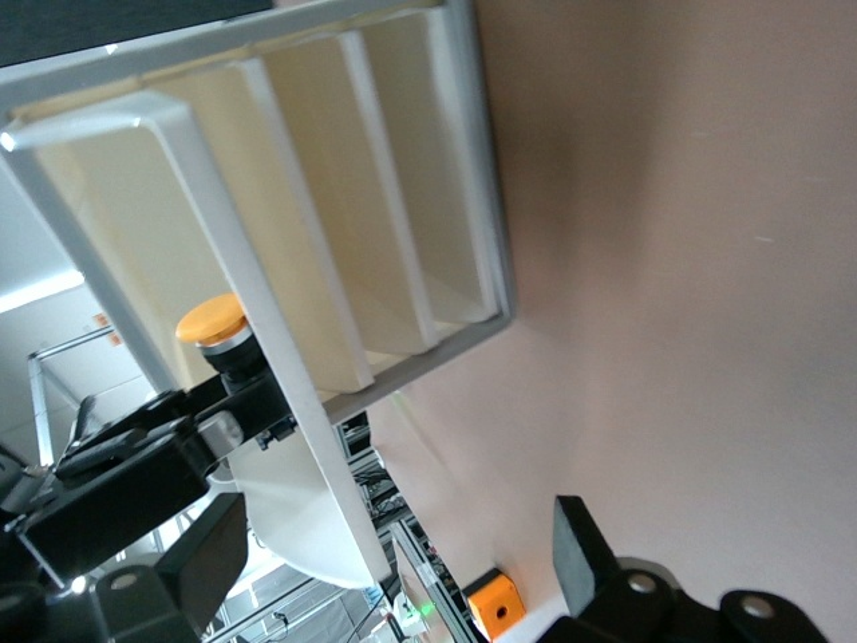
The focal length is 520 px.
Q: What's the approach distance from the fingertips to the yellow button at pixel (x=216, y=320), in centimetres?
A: 10.4 cm ahead.
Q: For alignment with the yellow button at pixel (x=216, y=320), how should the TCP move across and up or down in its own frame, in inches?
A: Move 3.9 in to the left and 2.2 in up.
